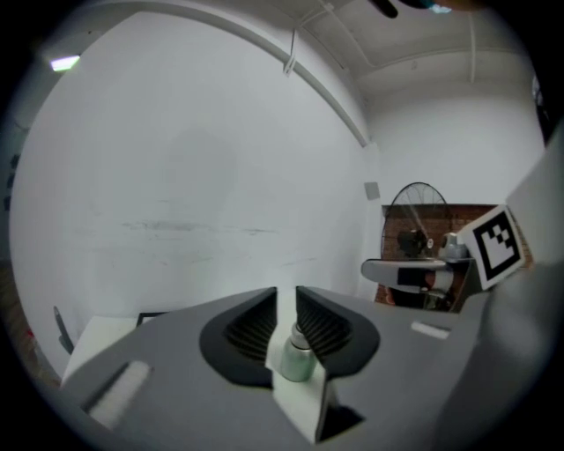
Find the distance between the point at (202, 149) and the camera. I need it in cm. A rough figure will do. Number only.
34
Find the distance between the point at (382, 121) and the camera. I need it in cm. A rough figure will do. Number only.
124
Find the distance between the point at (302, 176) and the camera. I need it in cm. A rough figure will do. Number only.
64
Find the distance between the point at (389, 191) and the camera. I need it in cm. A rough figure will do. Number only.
121
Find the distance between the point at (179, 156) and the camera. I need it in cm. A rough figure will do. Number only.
30
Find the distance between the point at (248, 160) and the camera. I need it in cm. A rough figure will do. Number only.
45
